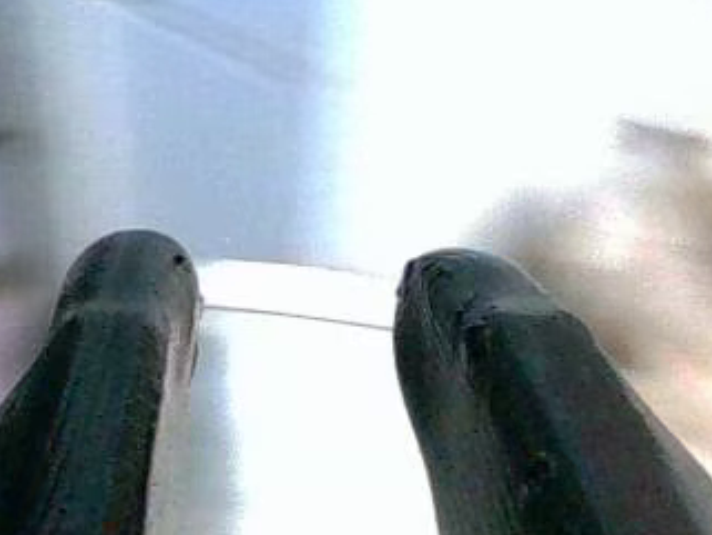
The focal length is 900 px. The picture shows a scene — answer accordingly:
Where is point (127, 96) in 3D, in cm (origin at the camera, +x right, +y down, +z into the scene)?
(-7.9, -5.9, 29.8)

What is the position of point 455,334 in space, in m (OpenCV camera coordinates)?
(0.008, 0.006, 0.082)

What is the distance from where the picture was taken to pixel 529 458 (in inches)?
2.63

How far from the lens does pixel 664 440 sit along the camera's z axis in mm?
69

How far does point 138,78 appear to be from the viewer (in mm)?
291

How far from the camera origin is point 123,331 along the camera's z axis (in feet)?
0.239

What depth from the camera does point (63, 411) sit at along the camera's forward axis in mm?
63

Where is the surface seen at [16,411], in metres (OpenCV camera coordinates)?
(-0.025, 0.011, 0.063)

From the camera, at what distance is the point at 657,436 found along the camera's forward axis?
2.70 inches

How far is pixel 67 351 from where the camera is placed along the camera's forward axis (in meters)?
0.069

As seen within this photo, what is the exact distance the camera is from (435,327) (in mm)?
87

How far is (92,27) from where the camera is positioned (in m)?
0.293

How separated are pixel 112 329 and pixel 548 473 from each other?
0.035 m
